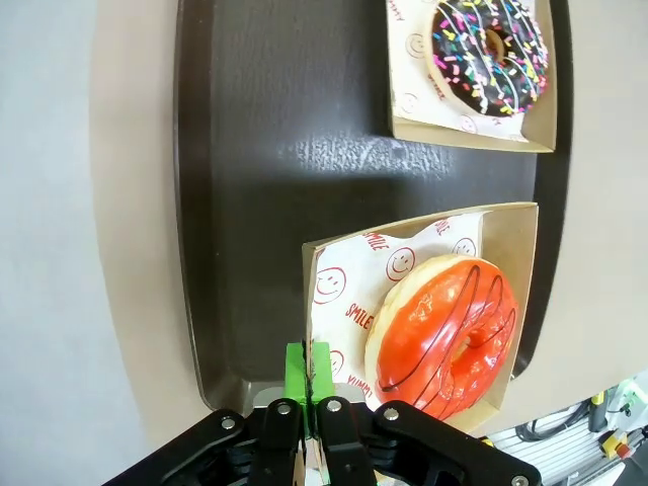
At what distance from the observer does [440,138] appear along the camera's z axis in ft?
0.719

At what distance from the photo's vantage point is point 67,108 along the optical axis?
20.2 cm

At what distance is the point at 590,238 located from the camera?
305mm

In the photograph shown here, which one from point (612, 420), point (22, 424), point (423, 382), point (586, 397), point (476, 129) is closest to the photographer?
point (423, 382)

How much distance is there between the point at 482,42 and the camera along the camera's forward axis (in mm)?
188

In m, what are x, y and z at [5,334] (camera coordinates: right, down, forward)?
(-0.282, 0.076, 0.239)

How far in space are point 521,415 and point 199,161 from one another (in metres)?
0.434

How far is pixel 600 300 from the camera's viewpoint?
1.097ft

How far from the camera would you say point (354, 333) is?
0.536ft

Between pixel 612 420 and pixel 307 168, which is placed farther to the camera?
pixel 612 420

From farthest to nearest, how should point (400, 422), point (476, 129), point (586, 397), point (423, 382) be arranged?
1. point (586, 397)
2. point (476, 129)
3. point (423, 382)
4. point (400, 422)

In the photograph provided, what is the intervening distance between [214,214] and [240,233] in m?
0.023

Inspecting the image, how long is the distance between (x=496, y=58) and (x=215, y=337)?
282 millimetres

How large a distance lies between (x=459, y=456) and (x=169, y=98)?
0.245 meters

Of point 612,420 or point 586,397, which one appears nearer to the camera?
point 586,397

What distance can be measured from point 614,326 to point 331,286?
0.436 m

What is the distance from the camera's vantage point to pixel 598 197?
0.294 metres

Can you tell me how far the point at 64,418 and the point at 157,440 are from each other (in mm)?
102

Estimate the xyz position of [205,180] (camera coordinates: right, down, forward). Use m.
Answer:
(-0.074, -0.046, 0.232)

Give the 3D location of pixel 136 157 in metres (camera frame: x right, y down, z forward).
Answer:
(-0.123, -0.063, 0.223)

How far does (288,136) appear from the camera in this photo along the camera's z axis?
23.4 centimetres

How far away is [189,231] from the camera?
8.89 inches

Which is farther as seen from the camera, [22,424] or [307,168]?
[22,424]
